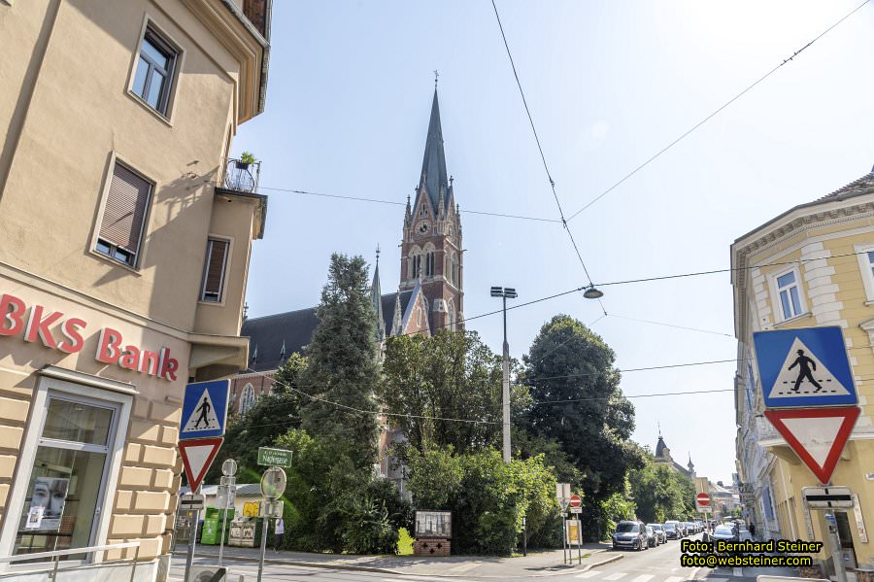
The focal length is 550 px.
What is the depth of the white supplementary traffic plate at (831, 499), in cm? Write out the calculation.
Edge pixels: (803, 498), (853, 498)
Real span: about 37.3 cm
Apparent span = 853 - 803 = 50 px
Distance from the camera = focal length * real span / apparent span = 550 * 37.3 / 50 = 410.3 cm
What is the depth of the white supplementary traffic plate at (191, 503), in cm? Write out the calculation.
Edge pixels: (179, 502), (204, 502)
Real span: about 31.0 cm
Apparent span = 204 - 179 = 25 px
Distance from the camera = focal length * real span / apparent span = 550 * 31.0 / 25 = 682.0 cm
